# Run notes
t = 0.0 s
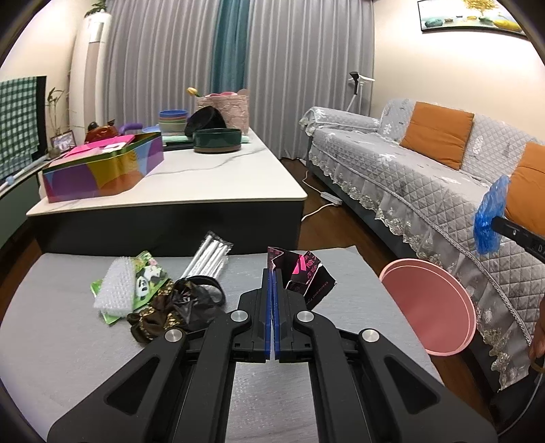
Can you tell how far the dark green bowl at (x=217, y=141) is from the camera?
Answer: roughly 51.3 cm
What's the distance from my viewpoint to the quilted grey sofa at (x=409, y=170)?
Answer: roughly 65.2 cm
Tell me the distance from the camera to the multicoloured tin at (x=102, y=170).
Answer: roughly 25.2 cm
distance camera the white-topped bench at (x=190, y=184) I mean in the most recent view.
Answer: roughly 32.6 cm
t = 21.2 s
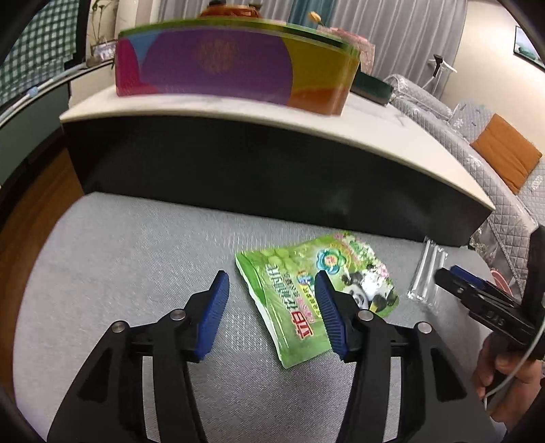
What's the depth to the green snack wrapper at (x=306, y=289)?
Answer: roughly 16.3 cm
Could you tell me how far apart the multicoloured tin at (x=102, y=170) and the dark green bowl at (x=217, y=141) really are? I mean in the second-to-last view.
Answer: roughly 32.1 cm
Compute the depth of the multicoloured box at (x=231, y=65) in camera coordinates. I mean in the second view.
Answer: roughly 13.3 cm
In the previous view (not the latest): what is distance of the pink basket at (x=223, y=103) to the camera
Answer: roughly 69.0 cm
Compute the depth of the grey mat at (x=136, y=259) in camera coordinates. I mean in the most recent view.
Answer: roughly 14.8 cm
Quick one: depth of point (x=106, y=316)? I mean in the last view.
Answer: roughly 11.0 cm
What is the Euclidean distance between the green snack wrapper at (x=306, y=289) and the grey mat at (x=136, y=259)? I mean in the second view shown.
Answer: roughly 14.5 cm
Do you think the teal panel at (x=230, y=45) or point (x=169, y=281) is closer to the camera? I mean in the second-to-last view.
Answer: point (x=169, y=281)
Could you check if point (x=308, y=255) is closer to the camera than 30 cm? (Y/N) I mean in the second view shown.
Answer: Y
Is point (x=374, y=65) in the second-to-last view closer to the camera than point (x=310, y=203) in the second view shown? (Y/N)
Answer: N
